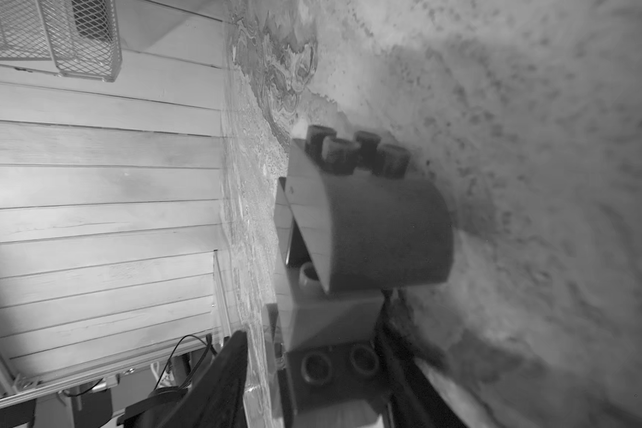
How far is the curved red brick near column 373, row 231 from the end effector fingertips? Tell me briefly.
Around 2.3 in to the curved red brick near column 373, row 231.
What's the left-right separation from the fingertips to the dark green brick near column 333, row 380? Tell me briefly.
About 0.2 in right.
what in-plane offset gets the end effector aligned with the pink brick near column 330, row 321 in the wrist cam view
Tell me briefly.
I'd say 0.2 in right and 0.9 in up.
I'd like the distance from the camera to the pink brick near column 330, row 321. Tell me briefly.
Approximately 3.0 in.
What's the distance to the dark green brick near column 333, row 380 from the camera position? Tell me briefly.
The depth is 2.9 in.
